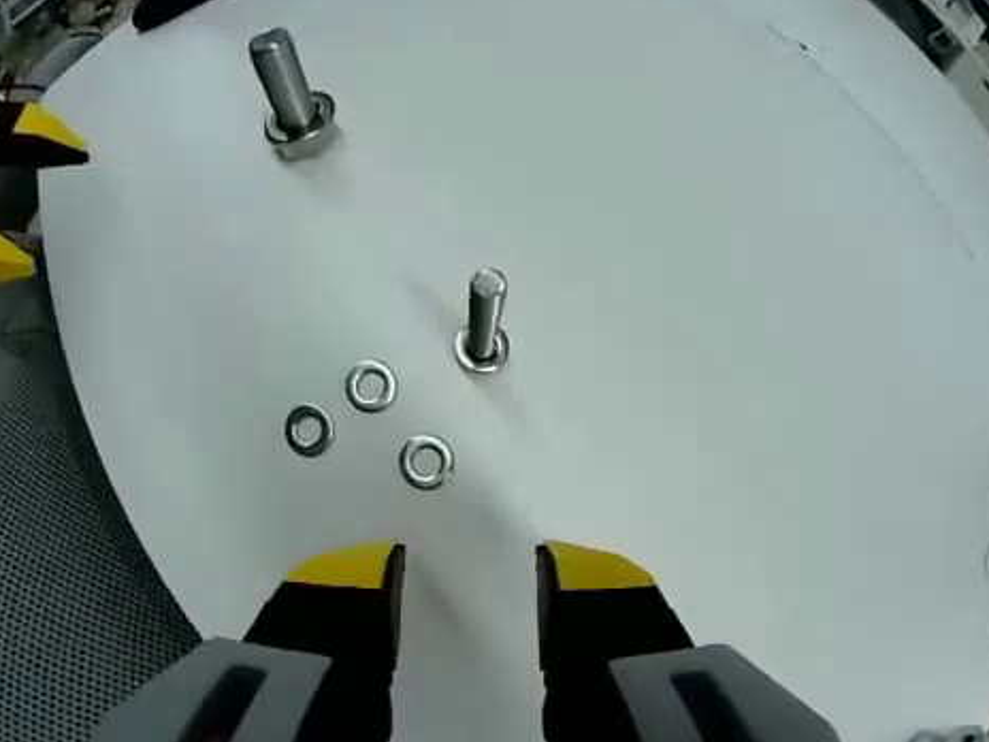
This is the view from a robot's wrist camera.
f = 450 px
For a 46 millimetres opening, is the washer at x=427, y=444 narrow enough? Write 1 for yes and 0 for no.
1
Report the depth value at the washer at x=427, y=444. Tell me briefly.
It's about 162 millimetres away.
